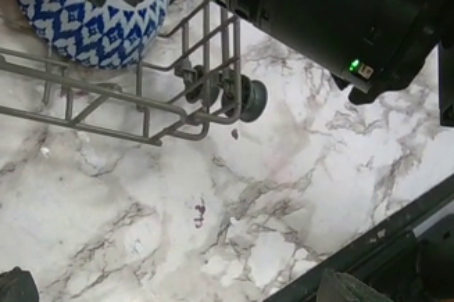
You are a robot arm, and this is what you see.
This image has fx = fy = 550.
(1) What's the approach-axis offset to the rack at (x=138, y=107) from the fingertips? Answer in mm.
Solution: Only counting the approach direction, the rack is forward of the fingertip plane by 251 millimeters.
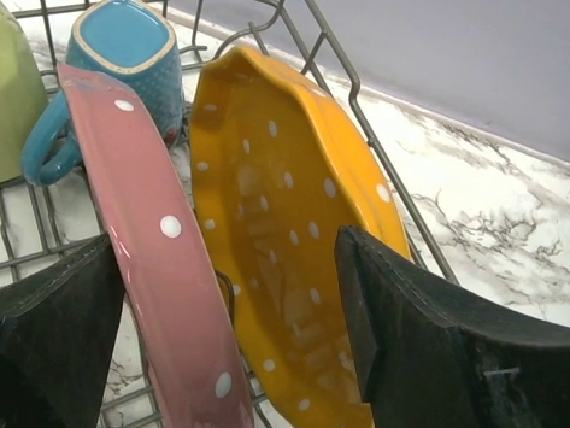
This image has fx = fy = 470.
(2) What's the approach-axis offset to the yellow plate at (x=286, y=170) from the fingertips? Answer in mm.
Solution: Only counting the approach direction, the yellow plate at (x=286, y=170) is forward of the fingertip plane by 61 millimeters.
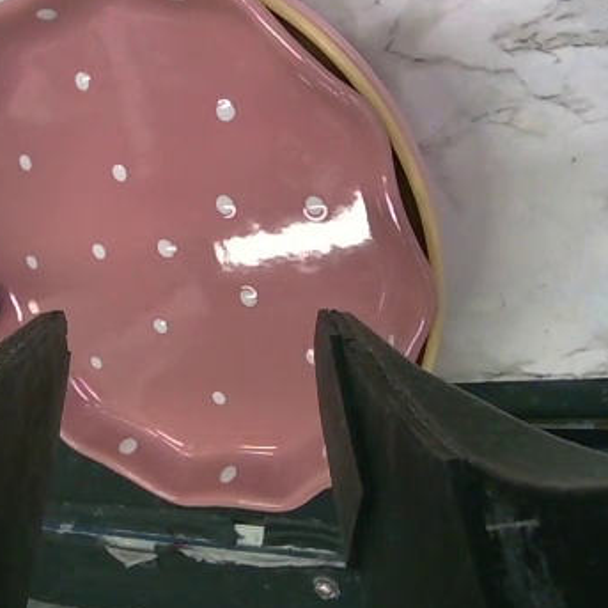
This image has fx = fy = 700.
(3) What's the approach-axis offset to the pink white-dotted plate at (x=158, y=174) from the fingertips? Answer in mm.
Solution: Only counting the approach direction, the pink white-dotted plate is forward of the fingertip plane by 88 millimeters.
